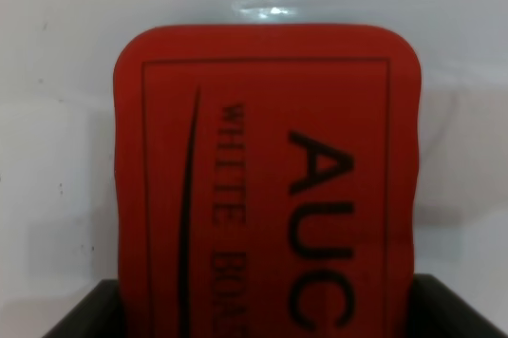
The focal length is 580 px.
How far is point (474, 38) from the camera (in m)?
0.123
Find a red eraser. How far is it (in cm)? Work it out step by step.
Pixel: (265, 200)
Edges: (118, 203), (412, 203)
Size in pixels = 412 - 118 = 294 px
Real size ≈ 5.2 cm
Depth = focal length * real size / size in pixels = 580 * 5.2 / 294 = 10.3 cm
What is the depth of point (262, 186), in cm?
10.1
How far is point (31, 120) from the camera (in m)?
0.126
